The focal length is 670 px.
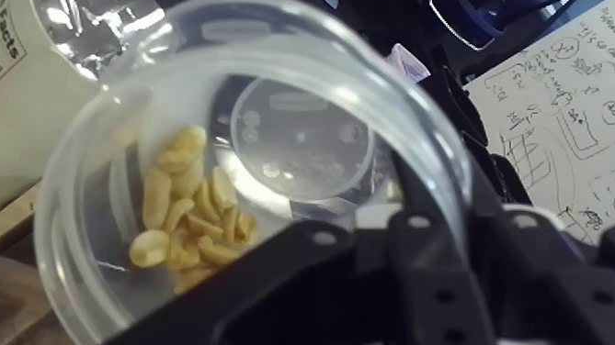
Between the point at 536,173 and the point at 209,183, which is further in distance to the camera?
the point at 536,173

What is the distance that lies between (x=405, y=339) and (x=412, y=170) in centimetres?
6.3

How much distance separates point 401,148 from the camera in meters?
0.15

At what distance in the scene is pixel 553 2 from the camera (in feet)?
11.96

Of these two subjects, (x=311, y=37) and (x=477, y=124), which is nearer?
(x=311, y=37)

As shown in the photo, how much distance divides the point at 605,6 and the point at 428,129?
1844 mm

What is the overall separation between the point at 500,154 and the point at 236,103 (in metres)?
1.74

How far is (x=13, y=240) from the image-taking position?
351mm

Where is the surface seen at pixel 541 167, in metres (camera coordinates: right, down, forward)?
(0.599, -0.014, 1.720)

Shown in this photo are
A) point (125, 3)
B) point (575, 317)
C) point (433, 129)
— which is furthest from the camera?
point (125, 3)

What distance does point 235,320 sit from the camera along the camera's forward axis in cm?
10.0

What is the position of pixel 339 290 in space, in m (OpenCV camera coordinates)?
(0.006, 0.021, 0.121)

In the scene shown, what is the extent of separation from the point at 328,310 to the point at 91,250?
0.07 meters

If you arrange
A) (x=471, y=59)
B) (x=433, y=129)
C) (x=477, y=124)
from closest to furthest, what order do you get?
1. (x=433, y=129)
2. (x=477, y=124)
3. (x=471, y=59)

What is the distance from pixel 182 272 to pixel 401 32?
157.03 inches

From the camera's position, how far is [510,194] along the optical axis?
162.2 centimetres

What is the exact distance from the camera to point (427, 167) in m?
0.15

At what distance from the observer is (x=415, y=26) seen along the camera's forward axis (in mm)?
4033

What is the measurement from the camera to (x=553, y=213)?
1.65m

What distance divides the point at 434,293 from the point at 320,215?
83mm

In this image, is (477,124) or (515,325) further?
(477,124)

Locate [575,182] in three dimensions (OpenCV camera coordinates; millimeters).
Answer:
(650, 22, 1639)

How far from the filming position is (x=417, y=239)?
12.2 centimetres
